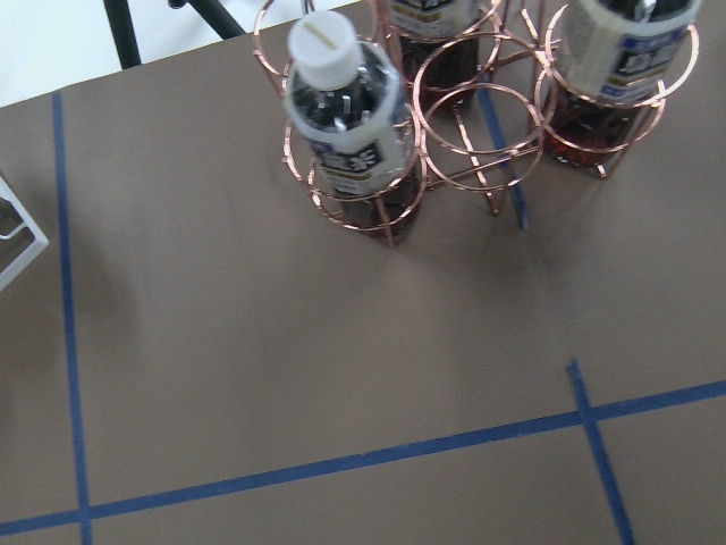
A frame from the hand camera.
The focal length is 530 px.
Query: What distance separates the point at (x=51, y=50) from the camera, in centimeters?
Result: 121.0
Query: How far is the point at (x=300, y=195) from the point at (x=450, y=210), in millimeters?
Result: 130
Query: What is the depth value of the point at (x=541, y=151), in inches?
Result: 16.1
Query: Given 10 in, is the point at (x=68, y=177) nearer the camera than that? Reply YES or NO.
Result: NO
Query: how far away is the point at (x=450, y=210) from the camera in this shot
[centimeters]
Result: 43.0
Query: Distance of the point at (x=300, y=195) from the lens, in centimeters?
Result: 45.6
